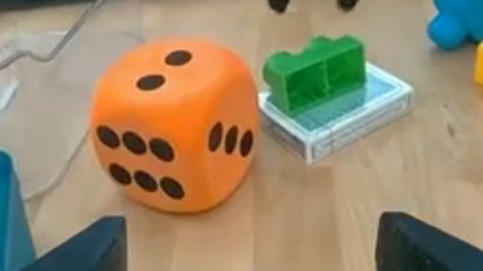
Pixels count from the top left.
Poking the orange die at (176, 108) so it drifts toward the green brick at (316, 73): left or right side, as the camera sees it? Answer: left
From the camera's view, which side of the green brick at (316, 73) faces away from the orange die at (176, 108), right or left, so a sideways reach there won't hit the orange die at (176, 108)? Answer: right
